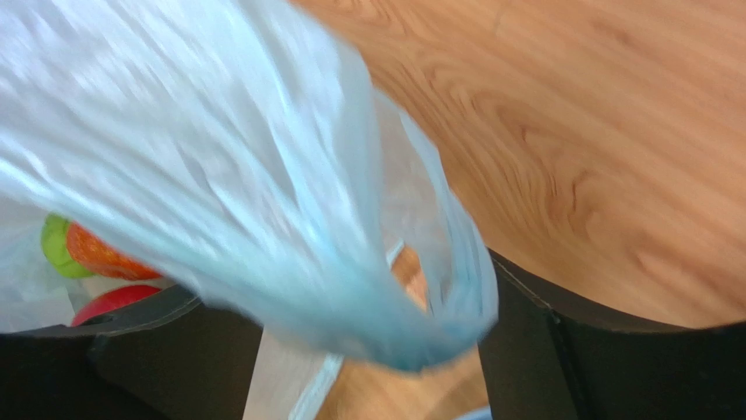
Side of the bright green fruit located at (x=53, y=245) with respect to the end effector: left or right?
Left.
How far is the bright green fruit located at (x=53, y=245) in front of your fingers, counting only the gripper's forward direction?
9.4 cm.
